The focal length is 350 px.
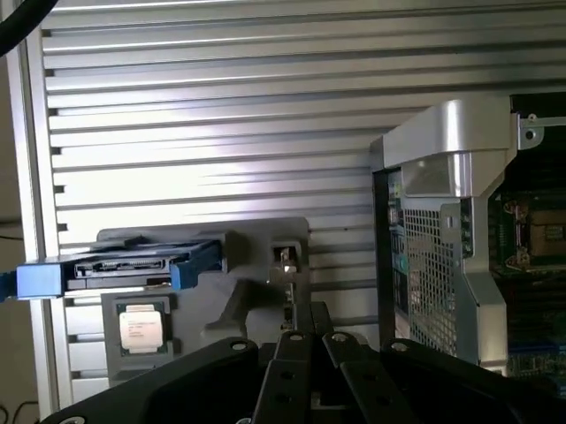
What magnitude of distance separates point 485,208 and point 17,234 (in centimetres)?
152.1

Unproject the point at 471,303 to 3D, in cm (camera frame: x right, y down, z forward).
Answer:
(11.1, 5.2, 20.4)

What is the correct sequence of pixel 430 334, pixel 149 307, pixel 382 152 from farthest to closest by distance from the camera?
pixel 149 307 → pixel 382 152 → pixel 430 334

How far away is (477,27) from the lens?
1.155ft

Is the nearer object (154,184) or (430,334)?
(430,334)

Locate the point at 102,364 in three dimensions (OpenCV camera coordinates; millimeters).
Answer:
(-192, 158, 367)

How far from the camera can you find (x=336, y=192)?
36.3 centimetres

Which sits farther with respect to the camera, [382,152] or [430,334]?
[382,152]

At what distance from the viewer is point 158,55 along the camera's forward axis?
0.356m

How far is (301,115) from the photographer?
35.9 centimetres

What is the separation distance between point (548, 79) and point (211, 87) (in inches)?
13.66

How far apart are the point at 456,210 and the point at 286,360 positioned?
166 mm

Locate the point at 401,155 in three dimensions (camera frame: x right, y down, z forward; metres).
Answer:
(0.090, -0.046, 0.264)

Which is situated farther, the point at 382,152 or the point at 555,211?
the point at 555,211

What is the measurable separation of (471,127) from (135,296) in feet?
1.074

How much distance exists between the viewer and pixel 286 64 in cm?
35.6

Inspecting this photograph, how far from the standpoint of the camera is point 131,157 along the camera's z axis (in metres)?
0.360

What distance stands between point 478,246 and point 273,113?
23.2 centimetres

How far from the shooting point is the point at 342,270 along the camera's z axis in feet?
1.205

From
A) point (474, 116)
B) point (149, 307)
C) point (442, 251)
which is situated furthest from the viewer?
point (149, 307)

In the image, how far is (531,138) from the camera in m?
0.197

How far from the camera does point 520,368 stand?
0.357 meters

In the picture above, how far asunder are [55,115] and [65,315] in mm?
212
